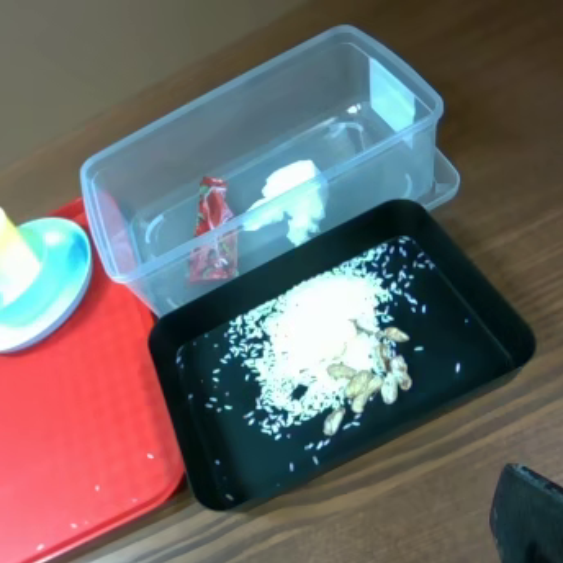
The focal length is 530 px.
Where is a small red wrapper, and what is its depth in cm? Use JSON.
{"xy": [215, 259], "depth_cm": 45.9}
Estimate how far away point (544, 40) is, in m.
0.569
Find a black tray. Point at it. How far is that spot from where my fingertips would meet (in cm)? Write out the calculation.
Where the fingertips would meet: pixel (236, 487), depth ≈ 9.5 cm
Black tray: pixel (468, 349), depth ≈ 41.2 cm
Forward = object depth − fingertip depth = 41.2 − 9.5 = 31.7 cm
Right of the fingertips ≈ 18.0 cm
Down from the fingertips ≈ 0.9 cm
Distance = √(forward² + right² + down²) = √(31.7² + 18.0² + 0.9²) = 36.5 cm
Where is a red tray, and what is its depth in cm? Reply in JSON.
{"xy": [48, 411], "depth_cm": 51.0}
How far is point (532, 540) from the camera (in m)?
0.082
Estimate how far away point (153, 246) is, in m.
0.586
